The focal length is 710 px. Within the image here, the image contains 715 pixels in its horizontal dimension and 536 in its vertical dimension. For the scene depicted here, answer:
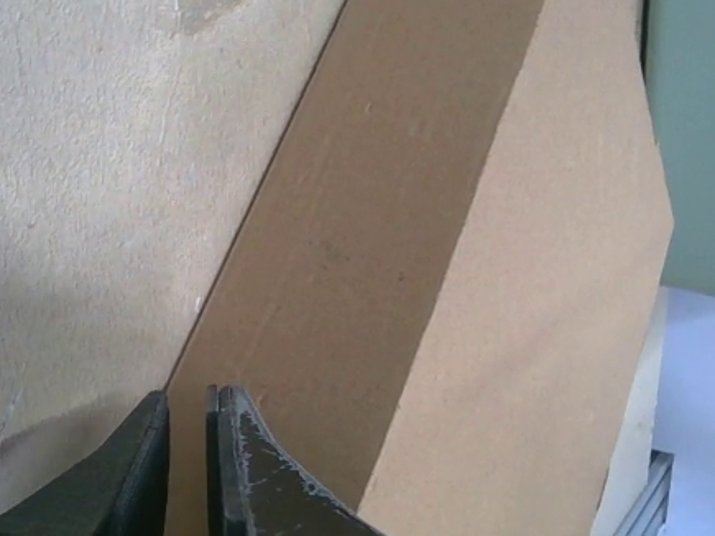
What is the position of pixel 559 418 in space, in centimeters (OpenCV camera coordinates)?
(6.5, 4.9, 24.5)

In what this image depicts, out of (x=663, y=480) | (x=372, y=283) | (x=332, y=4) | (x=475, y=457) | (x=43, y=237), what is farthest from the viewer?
(x=663, y=480)

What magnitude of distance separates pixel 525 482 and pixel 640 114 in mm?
135

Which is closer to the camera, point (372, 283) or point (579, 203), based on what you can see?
point (372, 283)

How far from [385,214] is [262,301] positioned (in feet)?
0.12

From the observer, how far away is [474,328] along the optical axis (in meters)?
0.17

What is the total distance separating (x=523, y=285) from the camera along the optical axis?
0.20 m

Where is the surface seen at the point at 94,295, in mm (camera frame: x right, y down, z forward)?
(-58, 6, 149)

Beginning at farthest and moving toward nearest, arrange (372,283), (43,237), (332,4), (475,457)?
(332,4) → (475,457) → (372,283) → (43,237)

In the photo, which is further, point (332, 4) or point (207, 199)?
point (332, 4)

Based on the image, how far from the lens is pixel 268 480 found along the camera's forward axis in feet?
0.31

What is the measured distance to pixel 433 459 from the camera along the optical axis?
166mm

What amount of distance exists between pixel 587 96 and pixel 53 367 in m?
0.17

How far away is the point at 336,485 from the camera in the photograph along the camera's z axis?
145 mm

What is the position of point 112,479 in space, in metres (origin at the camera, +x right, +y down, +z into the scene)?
(-0.033, 0.028, 0.090)

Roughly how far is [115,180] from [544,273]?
122mm

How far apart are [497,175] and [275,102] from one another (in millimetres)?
63

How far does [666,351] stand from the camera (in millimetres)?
743

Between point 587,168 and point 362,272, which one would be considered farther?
point 587,168

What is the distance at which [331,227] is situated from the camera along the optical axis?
0.17 m

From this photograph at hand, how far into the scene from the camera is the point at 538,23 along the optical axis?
18.0 centimetres

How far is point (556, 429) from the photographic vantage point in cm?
24.4

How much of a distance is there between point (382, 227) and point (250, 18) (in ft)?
0.21
